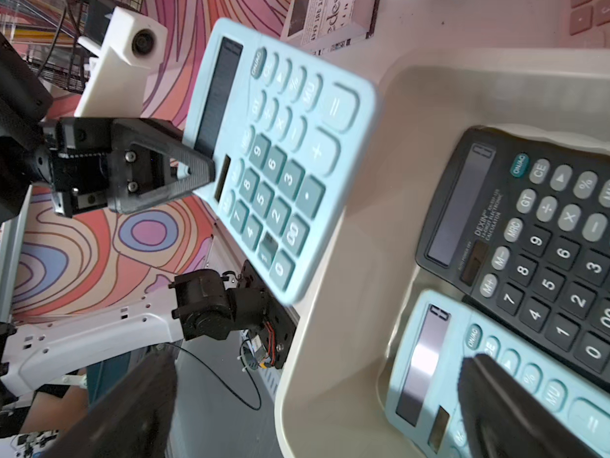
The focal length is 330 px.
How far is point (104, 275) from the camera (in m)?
0.715
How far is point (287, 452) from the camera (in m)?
0.242
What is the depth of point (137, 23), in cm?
24.1
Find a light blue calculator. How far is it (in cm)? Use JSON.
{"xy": [282, 113], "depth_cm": 19.8}
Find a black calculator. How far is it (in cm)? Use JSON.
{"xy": [563, 233], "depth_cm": 21.7}
